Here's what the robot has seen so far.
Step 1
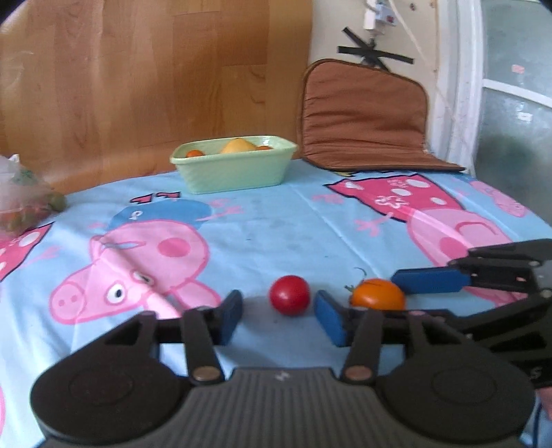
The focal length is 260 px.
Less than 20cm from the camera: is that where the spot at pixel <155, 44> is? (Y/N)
N

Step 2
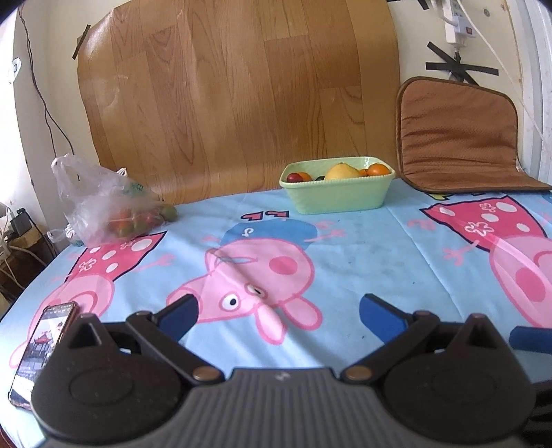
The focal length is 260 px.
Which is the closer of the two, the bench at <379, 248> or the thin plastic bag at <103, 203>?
The bench is the nearer one.

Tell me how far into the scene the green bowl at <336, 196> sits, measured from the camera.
Approximately 34.7cm.

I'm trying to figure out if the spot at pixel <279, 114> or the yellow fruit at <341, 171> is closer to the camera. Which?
The yellow fruit at <341, 171>, by the look of it.

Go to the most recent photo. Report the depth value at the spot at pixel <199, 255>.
Roughly 31.0cm.

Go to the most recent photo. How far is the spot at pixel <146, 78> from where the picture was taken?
I'd say 43.8cm.

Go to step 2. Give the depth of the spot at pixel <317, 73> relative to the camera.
Roughly 42.2cm.

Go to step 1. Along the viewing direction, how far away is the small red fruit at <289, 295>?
Around 14.6cm.

